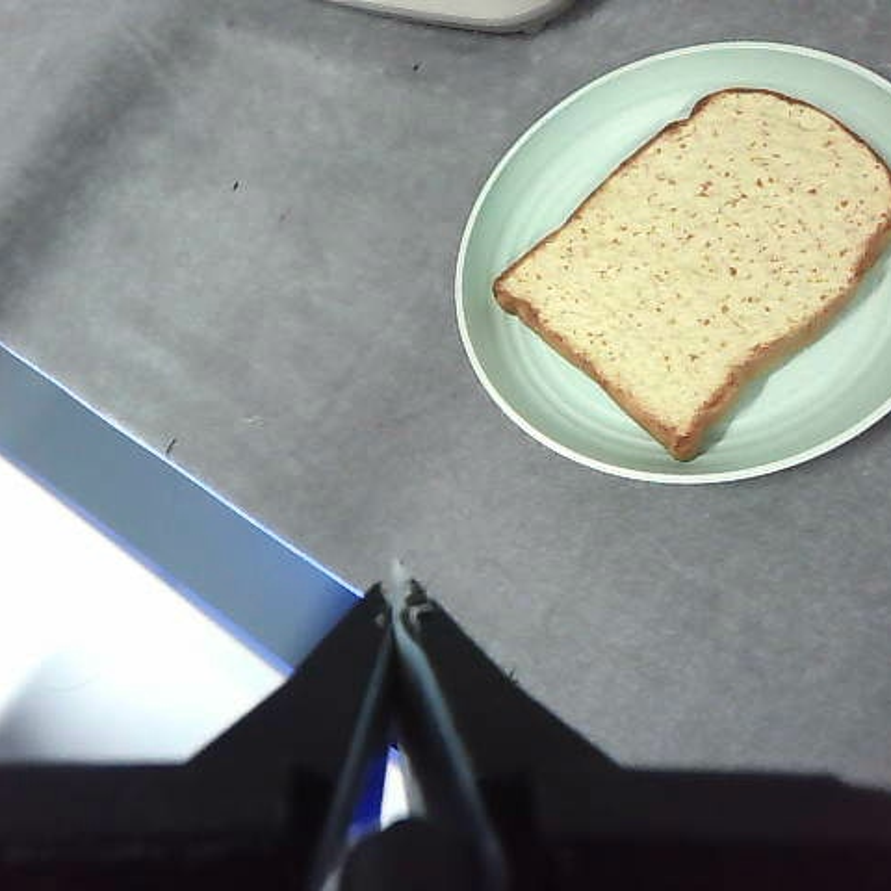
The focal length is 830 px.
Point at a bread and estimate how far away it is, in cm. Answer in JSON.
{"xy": [736, 232], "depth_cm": 34.2}
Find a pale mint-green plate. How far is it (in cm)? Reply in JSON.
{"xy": [834, 390], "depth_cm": 32.2}
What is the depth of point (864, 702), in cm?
29.4
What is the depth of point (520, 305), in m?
0.367
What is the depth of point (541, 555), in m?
0.354
